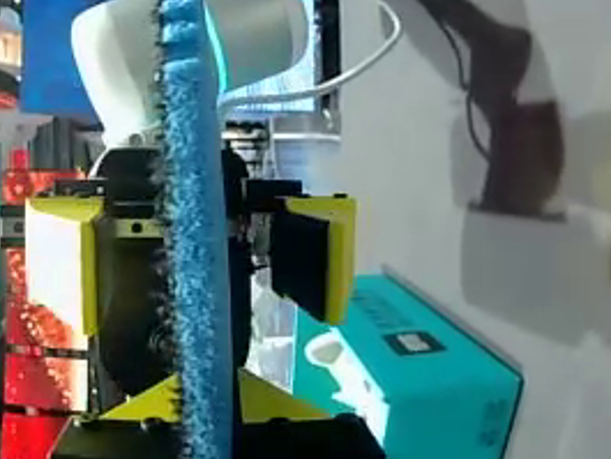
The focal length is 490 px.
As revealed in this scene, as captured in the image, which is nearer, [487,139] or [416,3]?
[487,139]

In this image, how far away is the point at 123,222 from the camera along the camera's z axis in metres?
0.173

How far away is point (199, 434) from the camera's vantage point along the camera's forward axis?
6.8 centimetres

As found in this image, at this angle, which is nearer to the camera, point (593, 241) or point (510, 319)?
point (593, 241)

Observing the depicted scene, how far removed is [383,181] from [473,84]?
292mm

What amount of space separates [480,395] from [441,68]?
37.0 centimetres

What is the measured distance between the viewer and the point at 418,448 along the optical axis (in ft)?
1.294

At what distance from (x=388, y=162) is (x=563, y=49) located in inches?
16.04

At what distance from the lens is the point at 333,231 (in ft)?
0.561

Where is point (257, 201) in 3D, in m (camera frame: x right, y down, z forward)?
(-0.019, -0.011, 0.187)

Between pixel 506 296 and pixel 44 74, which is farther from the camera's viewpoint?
pixel 44 74

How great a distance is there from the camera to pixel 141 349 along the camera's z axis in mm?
190

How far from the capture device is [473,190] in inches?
19.83

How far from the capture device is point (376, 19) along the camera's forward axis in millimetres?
738

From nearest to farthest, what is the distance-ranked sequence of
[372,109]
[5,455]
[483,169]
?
[483,169], [372,109], [5,455]

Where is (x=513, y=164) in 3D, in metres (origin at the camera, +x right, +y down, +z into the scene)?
(0.198, -0.057, 0.430)

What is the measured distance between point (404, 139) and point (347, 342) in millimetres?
316

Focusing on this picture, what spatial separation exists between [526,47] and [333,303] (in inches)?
13.52

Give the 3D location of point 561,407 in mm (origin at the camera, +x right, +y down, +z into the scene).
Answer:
(219, 151, 352)

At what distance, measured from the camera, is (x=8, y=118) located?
19.792 ft

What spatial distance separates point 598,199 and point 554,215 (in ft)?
0.179

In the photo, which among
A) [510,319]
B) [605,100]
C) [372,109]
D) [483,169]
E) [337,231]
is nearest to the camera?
[337,231]

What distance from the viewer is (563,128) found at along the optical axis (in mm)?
356
